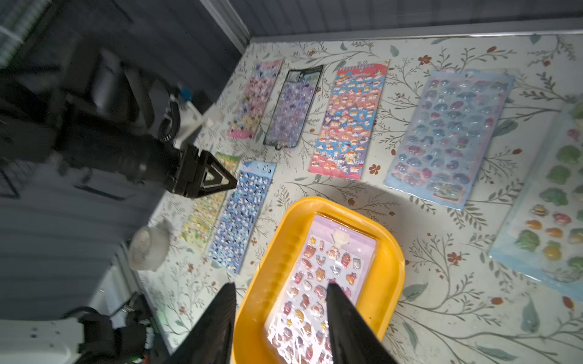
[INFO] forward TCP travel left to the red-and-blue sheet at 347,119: 12.7 inches
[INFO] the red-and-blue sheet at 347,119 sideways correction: 4.6 inches to the right
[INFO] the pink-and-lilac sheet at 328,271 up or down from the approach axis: Down
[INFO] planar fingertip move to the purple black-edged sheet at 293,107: 0.8 inches to the right, then 0.7 inches up
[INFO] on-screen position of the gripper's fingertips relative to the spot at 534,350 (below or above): Above
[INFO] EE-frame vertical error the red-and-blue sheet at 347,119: 0.4 inches up
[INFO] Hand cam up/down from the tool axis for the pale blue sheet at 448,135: Up
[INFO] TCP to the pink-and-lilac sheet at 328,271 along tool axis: 5.6 inches
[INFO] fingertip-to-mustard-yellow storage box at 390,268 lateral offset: 5.2 inches to the right
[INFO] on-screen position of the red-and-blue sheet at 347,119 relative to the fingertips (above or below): Above
